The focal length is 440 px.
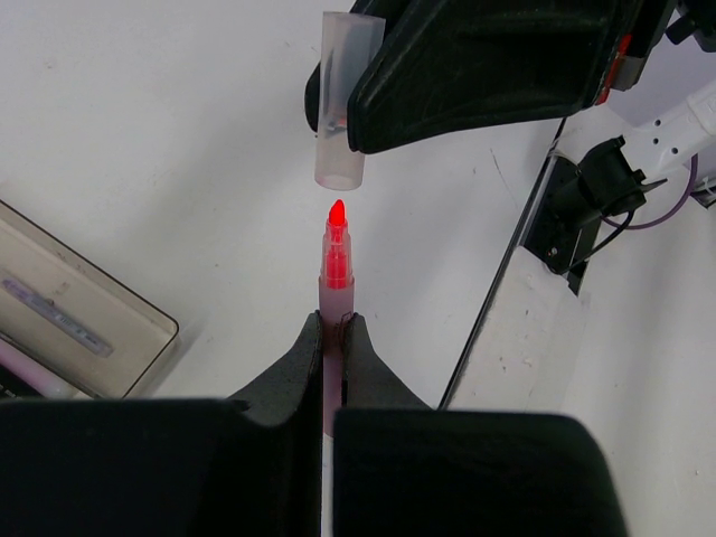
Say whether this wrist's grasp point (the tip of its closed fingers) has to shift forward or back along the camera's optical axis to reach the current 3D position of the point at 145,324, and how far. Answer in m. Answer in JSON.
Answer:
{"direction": "forward", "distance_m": 0.255}

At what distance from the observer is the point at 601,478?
0.031 metres

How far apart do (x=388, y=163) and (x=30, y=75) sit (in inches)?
15.89

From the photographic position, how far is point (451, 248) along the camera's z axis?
56.0 centimetres

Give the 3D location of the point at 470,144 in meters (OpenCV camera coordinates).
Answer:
(0.166, -0.185, 0.638)

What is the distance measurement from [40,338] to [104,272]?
75 mm

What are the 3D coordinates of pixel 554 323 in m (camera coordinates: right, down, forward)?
(0.263, 0.070, 0.579)

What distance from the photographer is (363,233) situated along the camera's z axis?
522 millimetres

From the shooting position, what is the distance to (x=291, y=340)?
448mm

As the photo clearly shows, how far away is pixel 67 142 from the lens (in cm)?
43.8

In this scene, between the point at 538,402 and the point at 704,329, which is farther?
the point at 704,329

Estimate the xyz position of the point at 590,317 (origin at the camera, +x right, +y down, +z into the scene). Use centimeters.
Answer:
(33.0, 6.5, 61.5)

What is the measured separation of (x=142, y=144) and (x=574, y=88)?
0.452 meters

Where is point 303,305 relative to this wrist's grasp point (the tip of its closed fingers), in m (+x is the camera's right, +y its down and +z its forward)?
(-0.050, 0.019, 0.316)

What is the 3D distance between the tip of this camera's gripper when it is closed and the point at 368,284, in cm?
35.2

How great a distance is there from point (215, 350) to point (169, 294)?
7.0 cm

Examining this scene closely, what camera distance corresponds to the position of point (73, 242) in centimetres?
40.8

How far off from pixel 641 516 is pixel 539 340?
0.242m

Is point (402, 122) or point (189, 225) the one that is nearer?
point (402, 122)

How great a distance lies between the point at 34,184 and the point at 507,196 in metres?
0.567

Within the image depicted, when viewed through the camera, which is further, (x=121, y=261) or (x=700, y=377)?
(x=700, y=377)

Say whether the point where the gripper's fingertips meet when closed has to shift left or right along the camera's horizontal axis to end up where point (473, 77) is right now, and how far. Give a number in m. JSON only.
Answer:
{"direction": "right", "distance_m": 0.036}

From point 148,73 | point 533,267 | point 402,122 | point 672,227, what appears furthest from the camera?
point 672,227

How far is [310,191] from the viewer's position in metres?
0.517

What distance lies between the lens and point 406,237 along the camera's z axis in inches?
21.31

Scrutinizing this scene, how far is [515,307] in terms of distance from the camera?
0.558m

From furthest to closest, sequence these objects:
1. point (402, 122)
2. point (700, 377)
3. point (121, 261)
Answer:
point (700, 377) → point (121, 261) → point (402, 122)
